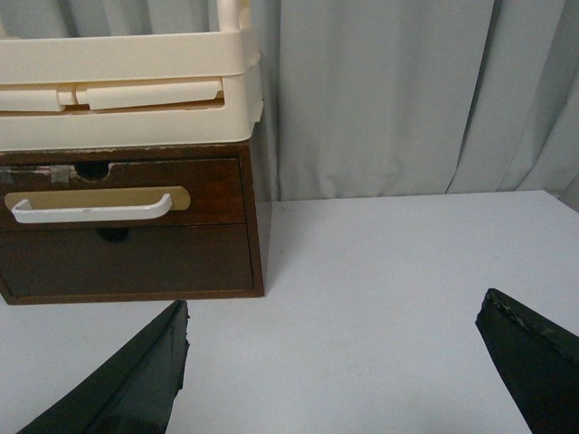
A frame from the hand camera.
- distance camera the point at (x=321, y=99)
(in centimeters) Format: JSON
- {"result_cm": 59.9}
- distance camera the point at (x=355, y=57)
(in centimeters) Format: JSON
- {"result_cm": 56.5}
- distance camera the point at (x=52, y=322)
(in centimeters) Format: JSON
- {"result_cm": 45.6}
- distance camera the point at (x=416, y=104)
(in centimeters) Format: JSON
- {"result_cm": 61.0}
